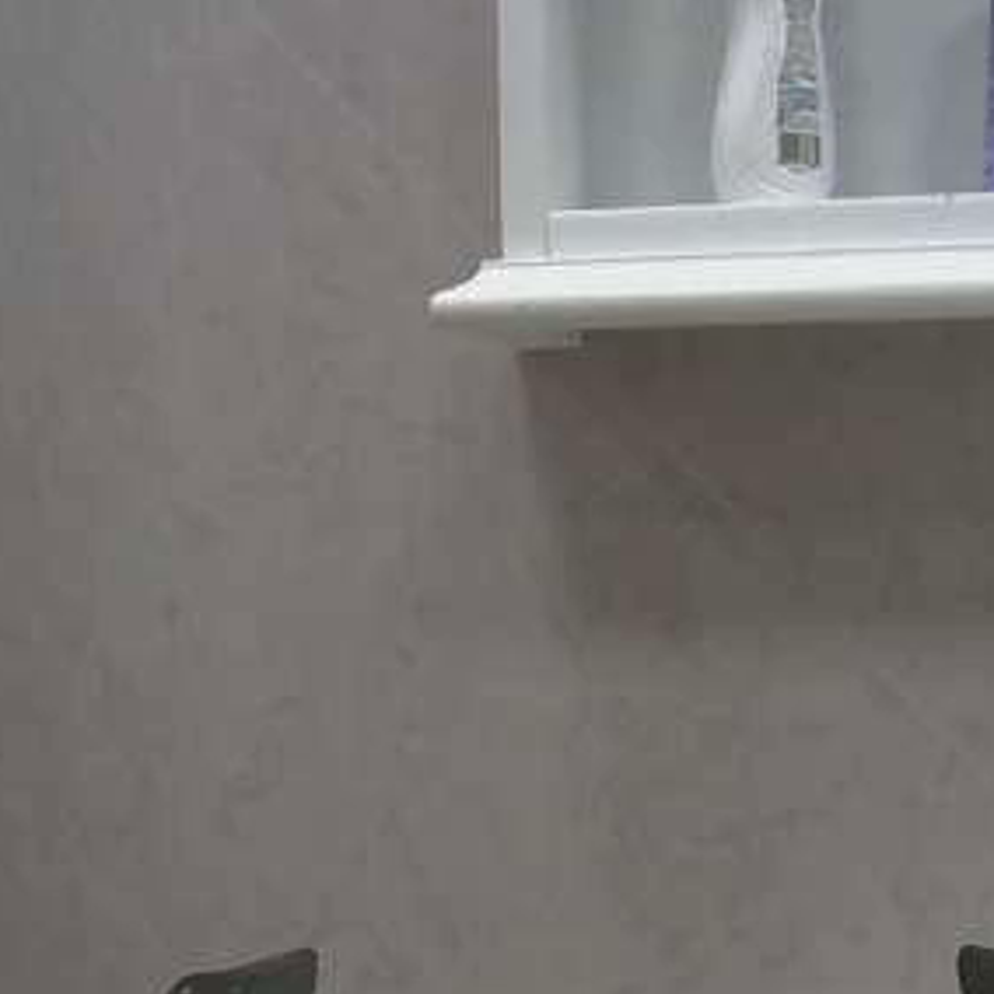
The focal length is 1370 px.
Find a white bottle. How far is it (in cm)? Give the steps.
Location: (778, 113)
Opposite edges: (726, 1), (824, 1)
Apparent span = 824 − 726 = 98 px
Physical span ≈ 3.5 cm
Distance from the camera = focal length × physical span ÷ apparent span = 1370 × 3.5 ÷ 98 = 48.9 cm
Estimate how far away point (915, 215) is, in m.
0.464
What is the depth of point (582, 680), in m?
0.614
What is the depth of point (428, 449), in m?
0.612
